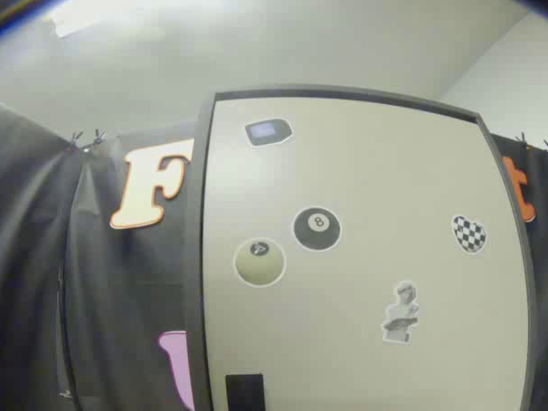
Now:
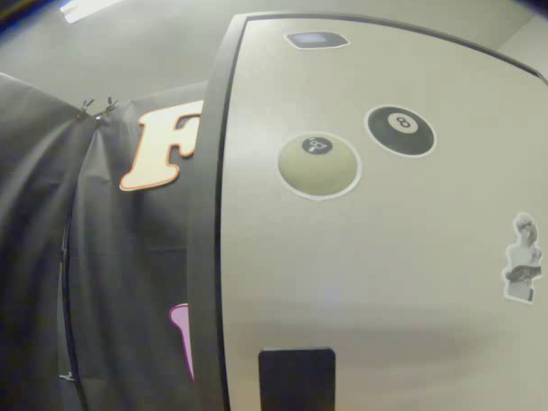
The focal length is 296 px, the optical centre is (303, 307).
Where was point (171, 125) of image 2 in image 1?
[155, 165]
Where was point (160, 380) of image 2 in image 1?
[151, 398]
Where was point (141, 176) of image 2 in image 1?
[129, 215]
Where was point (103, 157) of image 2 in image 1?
[93, 192]
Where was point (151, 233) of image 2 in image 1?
[139, 268]
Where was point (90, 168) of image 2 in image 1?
[81, 203]
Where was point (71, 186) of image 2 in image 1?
[65, 219]
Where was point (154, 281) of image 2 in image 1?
[143, 312]
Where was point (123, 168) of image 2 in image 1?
[112, 206]
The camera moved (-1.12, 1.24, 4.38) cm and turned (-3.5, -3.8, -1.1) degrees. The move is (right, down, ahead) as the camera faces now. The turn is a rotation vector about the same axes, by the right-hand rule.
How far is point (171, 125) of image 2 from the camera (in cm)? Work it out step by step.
In image 1: (155, 165)
Lens distortion: too large to triangulate
Depth ≈ 24.1 cm
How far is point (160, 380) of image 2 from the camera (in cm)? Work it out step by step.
In image 1: (151, 398)
Lens distortion: too large to triangulate
Depth ≈ 26.6 cm
